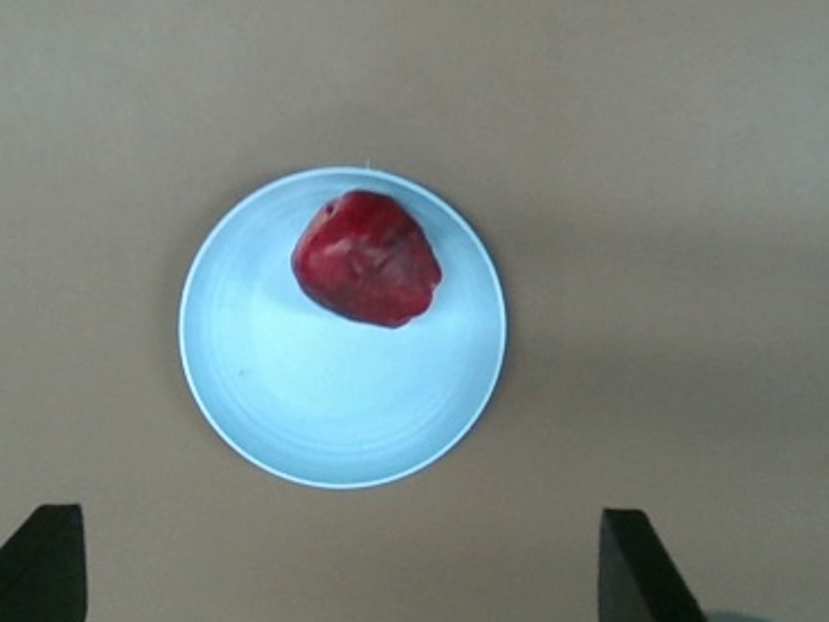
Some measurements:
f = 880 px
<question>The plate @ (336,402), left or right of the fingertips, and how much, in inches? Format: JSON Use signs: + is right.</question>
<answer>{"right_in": -1.1}</answer>
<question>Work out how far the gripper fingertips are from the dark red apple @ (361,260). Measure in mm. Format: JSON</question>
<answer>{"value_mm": 318}</answer>
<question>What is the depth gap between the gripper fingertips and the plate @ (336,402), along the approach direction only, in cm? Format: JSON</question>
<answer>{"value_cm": 38.8}</answer>
